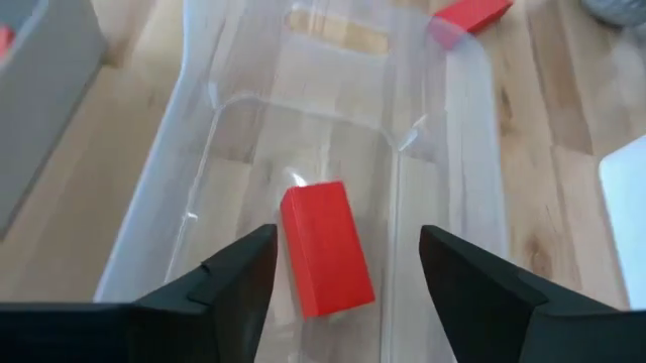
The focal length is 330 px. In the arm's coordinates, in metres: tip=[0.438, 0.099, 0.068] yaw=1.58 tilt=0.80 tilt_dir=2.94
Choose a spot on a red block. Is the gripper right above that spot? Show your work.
Red block: pixel (325, 263)
Where the gripper would land: (327, 267)
Gap right in the picture ≈ 0.000 m
Gap up in the picture ≈ 0.002 m
Picture right, in the arm's axes = (cos(yaw), sin(yaw)) = (cos(1.58), sin(1.58)) = (-0.009, 1.000)
Picture up, in the arm's axes = (-sin(yaw), cos(yaw)) = (-1.000, -0.009)
Move = gap right × picture right + gap up × picture up = 0.000 × (-0.009, 1.000) + 0.002 × (-1.000, -0.009) = (-0.002, 0.000) m
Target = tip + move = (0.438, 0.099) + (-0.002, 0.000) = (0.436, 0.099) m
Length of the move = √((-0.002)² + 0.000²) = 0.002 m
Lined up (within 0.02 m)? 0.002 < 0.02, so yes
